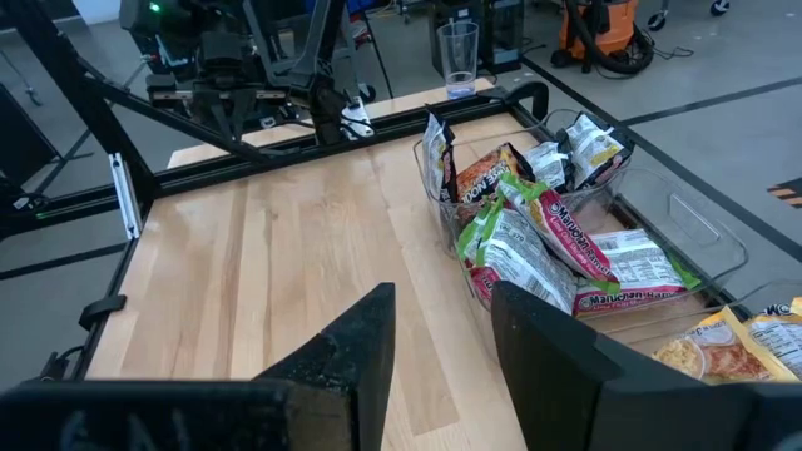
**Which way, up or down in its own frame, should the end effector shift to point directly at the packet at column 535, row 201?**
Down.

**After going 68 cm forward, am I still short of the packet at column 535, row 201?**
No.

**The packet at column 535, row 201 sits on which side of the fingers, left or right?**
Right.

